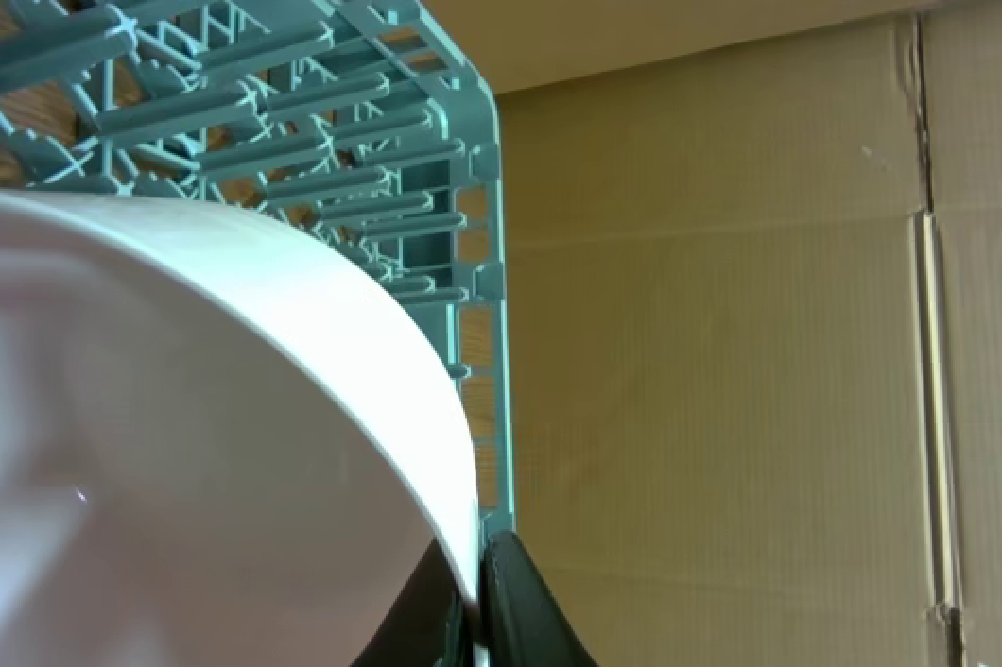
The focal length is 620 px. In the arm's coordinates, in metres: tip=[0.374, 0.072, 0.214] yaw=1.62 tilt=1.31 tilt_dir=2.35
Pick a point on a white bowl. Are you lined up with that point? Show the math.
White bowl: pixel (174, 473)
Spot straight below the gripper: (52, 543)
Error right in the picture ≈ 0.015 m
Error up in the picture ≈ 0.014 m
Picture right, in the arm's axes = (cos(yaw), sin(yaw)) = (cos(1.62), sin(1.62)) = (-0.049, 0.999)
Picture up, in the arm's axes = (-sin(yaw), cos(yaw)) = (-0.999, -0.049)
Move = error right × picture right + error up × picture up = 0.015 × (-0.049, 0.999) + 0.014 × (-0.999, -0.049) = (-0.015, 0.014) m
Goal = tip + move = (0.374, 0.072) + (-0.015, 0.014) = (0.359, 0.086) m
Distance to move = √((-0.015)² + 0.014²) = 0.021 m
Lined up (within 0.02 m)? 0.021 ≥ 0.02, so no
